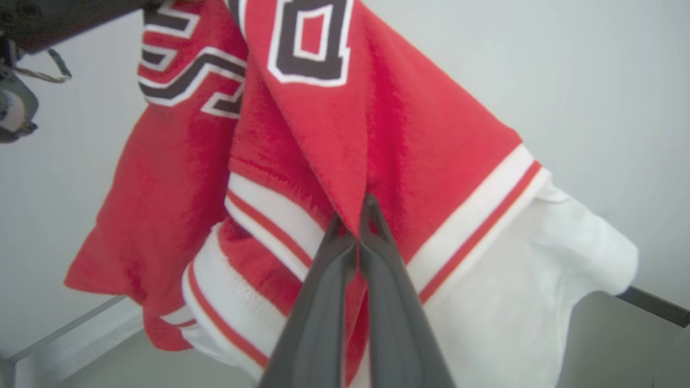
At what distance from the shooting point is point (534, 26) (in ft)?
1.87

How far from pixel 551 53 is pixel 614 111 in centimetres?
16.9

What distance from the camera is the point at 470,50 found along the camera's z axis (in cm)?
63.0

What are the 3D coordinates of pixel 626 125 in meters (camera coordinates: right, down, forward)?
(0.543, -0.133, 0.514)

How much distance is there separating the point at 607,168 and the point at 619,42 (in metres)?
0.24

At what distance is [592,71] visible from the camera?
1.724ft

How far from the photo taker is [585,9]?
502 mm

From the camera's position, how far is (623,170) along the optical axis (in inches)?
21.30

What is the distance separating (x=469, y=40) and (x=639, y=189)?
18.49 inches

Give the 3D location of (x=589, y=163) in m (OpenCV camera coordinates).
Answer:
(0.527, -0.067, 0.581)

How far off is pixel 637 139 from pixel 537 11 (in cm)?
31.7

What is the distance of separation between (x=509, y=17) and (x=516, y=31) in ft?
0.10

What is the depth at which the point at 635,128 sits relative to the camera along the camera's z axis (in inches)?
19.91

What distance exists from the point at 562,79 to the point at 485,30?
7.69 inches

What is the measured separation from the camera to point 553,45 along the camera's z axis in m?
0.56

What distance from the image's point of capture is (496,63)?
25.33 inches

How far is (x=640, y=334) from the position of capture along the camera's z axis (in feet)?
1.74

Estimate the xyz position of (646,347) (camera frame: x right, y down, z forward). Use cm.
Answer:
(63.4, 31.9, 51.1)
